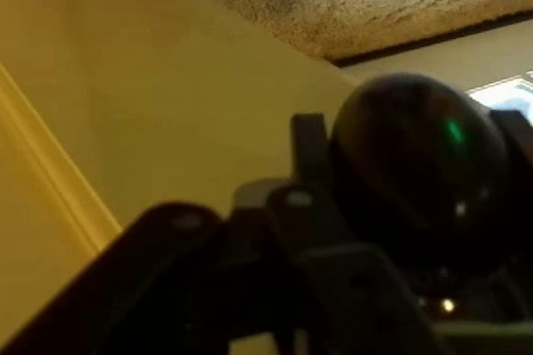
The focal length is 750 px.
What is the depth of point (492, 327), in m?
0.10
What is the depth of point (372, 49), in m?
1.41
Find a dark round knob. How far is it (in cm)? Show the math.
Position in the image: (428, 195)
Opposite edges: (429, 78), (429, 265)
Apparent size = 265 − 78 = 187 px
True size ≈ 3.7 cm
Depth = focal length × true size ÷ apparent size = 750 × 3.7 ÷ 187 = 14.8 cm
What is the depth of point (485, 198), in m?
0.14
